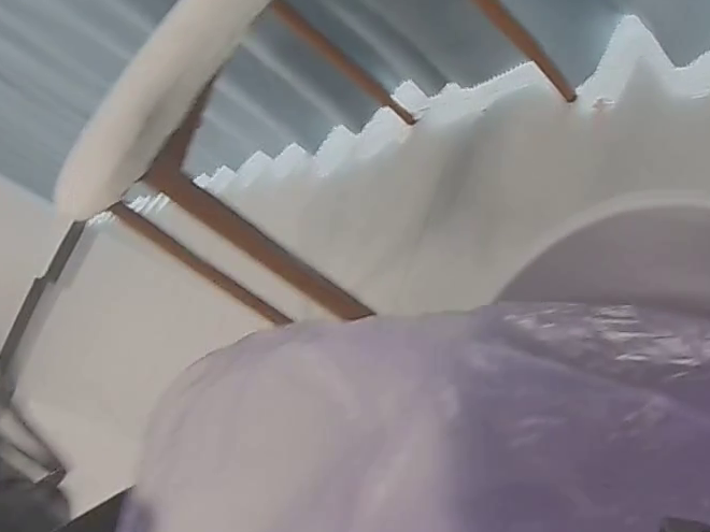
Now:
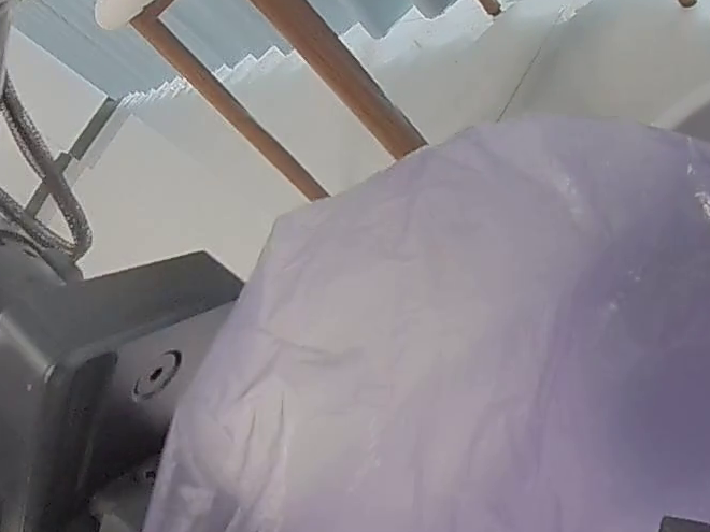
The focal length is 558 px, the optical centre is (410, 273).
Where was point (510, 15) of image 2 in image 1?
[425, 123]
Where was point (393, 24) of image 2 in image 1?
[323, 141]
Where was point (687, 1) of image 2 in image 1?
[570, 97]
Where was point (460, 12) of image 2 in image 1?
[381, 125]
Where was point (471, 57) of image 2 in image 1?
[399, 163]
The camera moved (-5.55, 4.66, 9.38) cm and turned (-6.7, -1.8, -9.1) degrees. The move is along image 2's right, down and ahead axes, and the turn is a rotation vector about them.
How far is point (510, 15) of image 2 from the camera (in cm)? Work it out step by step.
Same point in image 1: (425, 123)
Lens distortion: too large to triangulate
Estimated depth ≈ 82.5 cm
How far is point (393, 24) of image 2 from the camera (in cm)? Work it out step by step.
Same point in image 1: (323, 141)
Lens distortion: too large to triangulate
Estimated depth ≈ 98.9 cm
